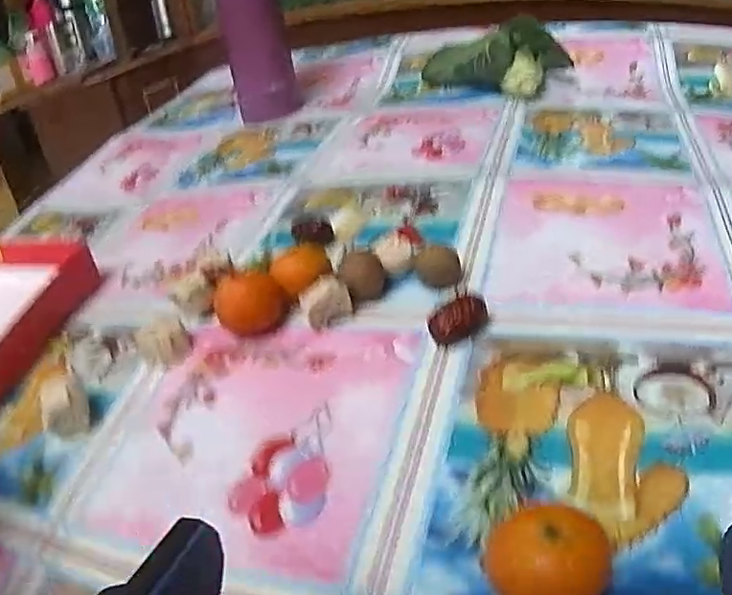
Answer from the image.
Who is nearer to the camera, the point at (x=601, y=102) or the point at (x=148, y=105)?
A: the point at (x=148, y=105) B: the point at (x=601, y=102)
B: the point at (x=601, y=102)
What's the z-distance of the point at (x=210, y=36) from the camera?
A: 259.8 centimeters B: 148.3 centimeters
B: 148.3 centimeters
Could you work out the distance between the point at (x=319, y=279) and the point at (x=601, y=102)?
A: 33.6 centimeters B: 21.0 centimeters
A: 33.6 centimeters
If I drew a straight line from the point at (x=88, y=292) to the point at (x=148, y=105), how long would it be?
A: 139.9 centimeters B: 95.6 centimeters
A: 139.9 centimeters
Which is farther away in this picture, the point at (x=151, y=80) or the point at (x=319, y=279)?
A: the point at (x=319, y=279) B: the point at (x=151, y=80)
B: the point at (x=151, y=80)
